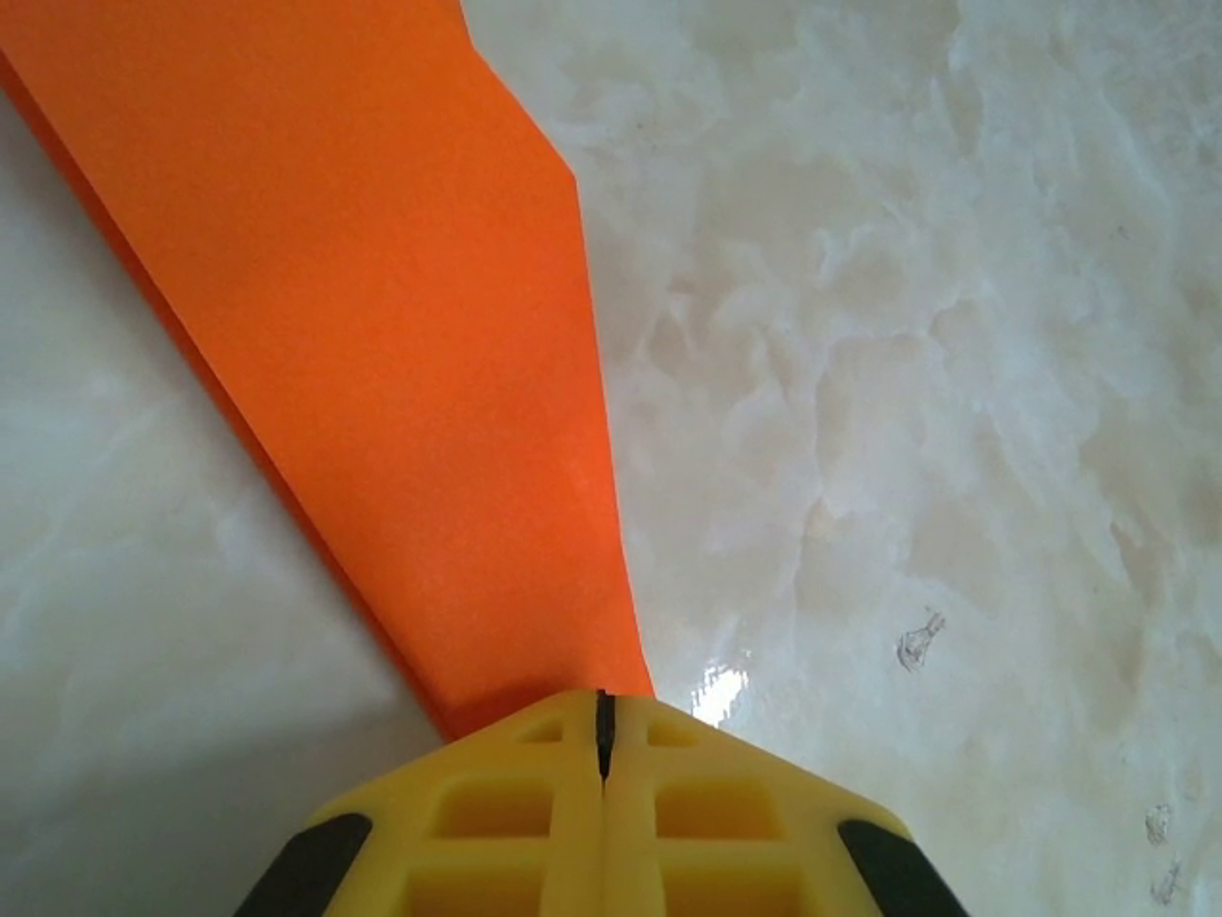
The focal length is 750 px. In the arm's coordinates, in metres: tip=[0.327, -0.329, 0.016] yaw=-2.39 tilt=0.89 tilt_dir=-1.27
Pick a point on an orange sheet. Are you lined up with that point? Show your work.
Orange sheet: pixel (337, 209)
Going straight down, the gripper lands at: (585, 737)
Offset right in the image ≈ -0.039 m
Offset up in the image ≈ 0.064 m
Image right, in the arm's axes = (cos(yaw), sin(yaw)) = (cos(-2.39), sin(-2.39)) = (-0.731, -0.683)
Image up, in the arm's axes = (-sin(yaw), cos(yaw)) = (0.683, -0.731)
Move = offset right × image right + offset up × image up = -0.039 × (-0.731, -0.683) + 0.064 × (0.683, -0.731) = (0.072, -0.020) m
Target = tip + move = (0.327, -0.329) + (0.072, -0.020) = (0.399, -0.349) m
Length of the move = √(0.072² + (-0.020)²) = 0.075 m
Lined up (within 0.02 m)? 0.075 ≥ 0.02, so no
